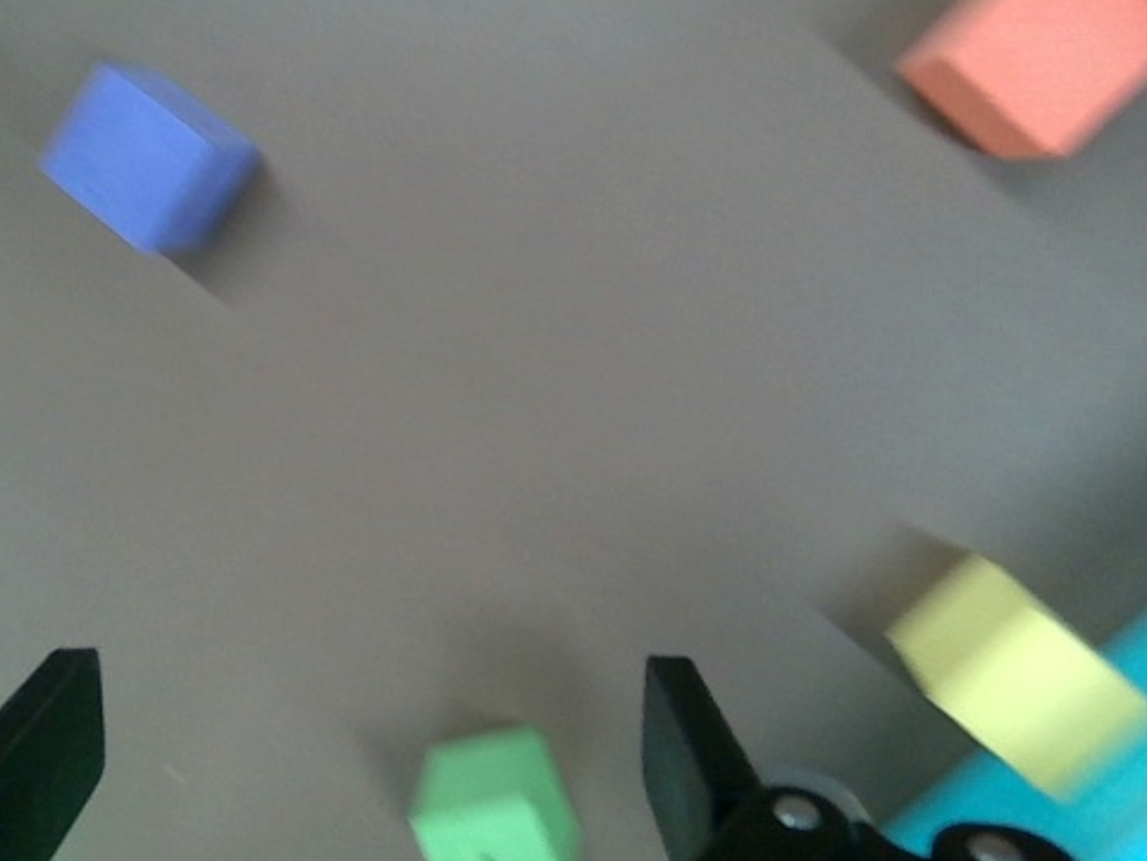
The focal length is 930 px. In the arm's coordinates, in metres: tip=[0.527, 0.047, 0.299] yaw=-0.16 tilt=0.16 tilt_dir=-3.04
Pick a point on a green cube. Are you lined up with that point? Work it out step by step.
Green cube: at (494, 816)
Spot straight below the gripper: (510, 363)
Offset right in the image ≈ -0.003 m
Offset up in the image ≈ -0.209 m
Image right, in the arm's axes = (cos(yaw), sin(yaw)) = (cos(-0.16), sin(-0.16)) = (0.987, -0.159)
Image up, in the arm's axes = (-sin(yaw), cos(yaw)) = (0.159, 0.987)
Move = offset right * image right + offset up * image up = -0.003 * (0.987, -0.159) + (-0.209) * (0.159, 0.987) = (-0.036, -0.206) m
Goal = tip + move = (0.527, 0.047) + (-0.036, -0.206) = (0.491, -0.159) m
Length of the move = sqrt((-0.036)^2 + (-0.206)^2) = 0.209 m
Lined up (within 0.02 m)? 0.209 >= 0.02, so no
